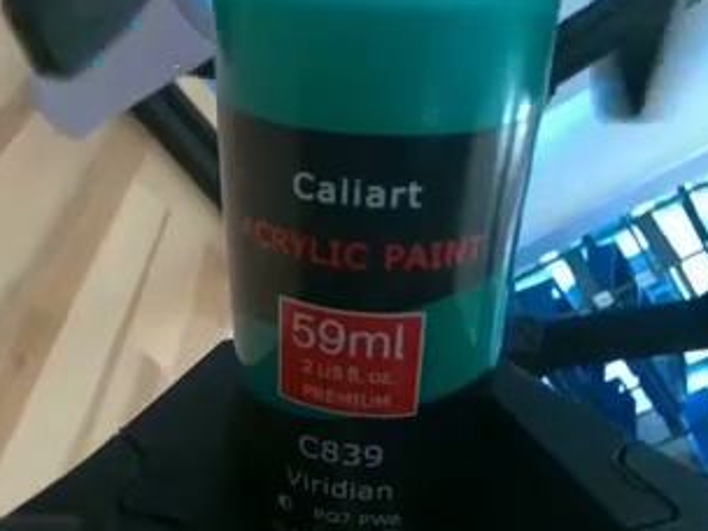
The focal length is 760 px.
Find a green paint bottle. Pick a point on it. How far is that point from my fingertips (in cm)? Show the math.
Where the fingertips would meet: at (366, 365), depth: about 11.0 cm
Green paint bottle: at (387, 26), depth: about 6.7 cm
Ahead = object depth - fingertip depth = 6.7 - 11.0 = -4.3 cm
Right of the fingertips: about -0.2 cm
Down from the fingertips: about -3.7 cm
Total distance = sqrt(ahead^2 + right^2 + down^2) = sqrt((-4.3)^2 + (-0.2)^2 + (-3.7)^2) = 5.7 cm
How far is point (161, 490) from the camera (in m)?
0.063
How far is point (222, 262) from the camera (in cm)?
66.3
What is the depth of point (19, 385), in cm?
39.8
